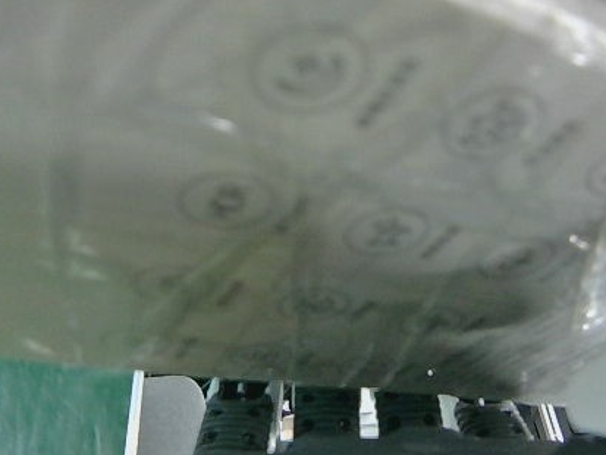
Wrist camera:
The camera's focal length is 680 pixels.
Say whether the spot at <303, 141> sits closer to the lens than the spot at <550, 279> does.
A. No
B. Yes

B. Yes

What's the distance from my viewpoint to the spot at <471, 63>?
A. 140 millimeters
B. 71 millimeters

B. 71 millimeters

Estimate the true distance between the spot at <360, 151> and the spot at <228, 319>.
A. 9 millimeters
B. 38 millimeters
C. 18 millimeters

B. 38 millimeters

